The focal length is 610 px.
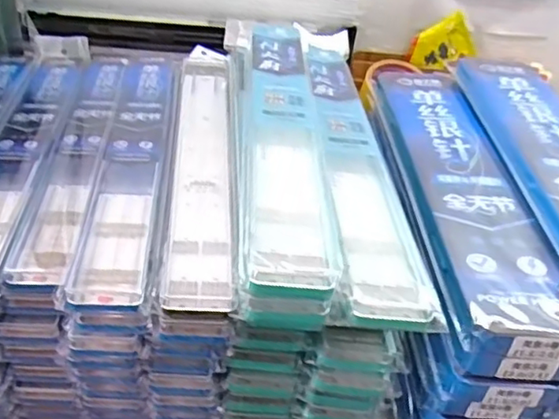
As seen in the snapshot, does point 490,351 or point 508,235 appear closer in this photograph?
point 490,351

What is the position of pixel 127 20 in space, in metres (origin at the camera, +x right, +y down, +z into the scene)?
(-0.238, -0.287, 0.970)

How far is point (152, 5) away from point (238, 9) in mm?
130

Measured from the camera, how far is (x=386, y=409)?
0.47m

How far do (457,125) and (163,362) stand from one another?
40.5cm

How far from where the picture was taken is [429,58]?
99.2 cm

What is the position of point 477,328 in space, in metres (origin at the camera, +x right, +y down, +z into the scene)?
(0.133, 0.082, 0.422)

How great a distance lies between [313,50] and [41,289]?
440 millimetres

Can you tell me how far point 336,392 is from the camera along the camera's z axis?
1.521 feet

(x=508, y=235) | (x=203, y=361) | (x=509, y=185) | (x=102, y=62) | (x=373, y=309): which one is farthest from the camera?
(x=102, y=62)

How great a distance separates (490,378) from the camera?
0.44 metres

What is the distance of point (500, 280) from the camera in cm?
46.5

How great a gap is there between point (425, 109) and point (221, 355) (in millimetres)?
384

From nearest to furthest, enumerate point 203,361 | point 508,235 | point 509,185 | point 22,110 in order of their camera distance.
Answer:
1. point 203,361
2. point 508,235
3. point 509,185
4. point 22,110

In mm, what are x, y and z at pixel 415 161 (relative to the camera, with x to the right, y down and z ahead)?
(124, -41, 597)

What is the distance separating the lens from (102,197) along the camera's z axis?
20.71 inches

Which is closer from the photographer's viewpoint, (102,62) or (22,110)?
(22,110)

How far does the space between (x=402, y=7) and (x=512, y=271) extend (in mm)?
593

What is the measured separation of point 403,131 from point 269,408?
0.32 meters

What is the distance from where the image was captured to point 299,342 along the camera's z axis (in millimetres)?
457

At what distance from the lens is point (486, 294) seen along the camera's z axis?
1.471 feet

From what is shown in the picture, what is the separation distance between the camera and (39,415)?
0.51 m

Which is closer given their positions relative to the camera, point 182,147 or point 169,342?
point 169,342
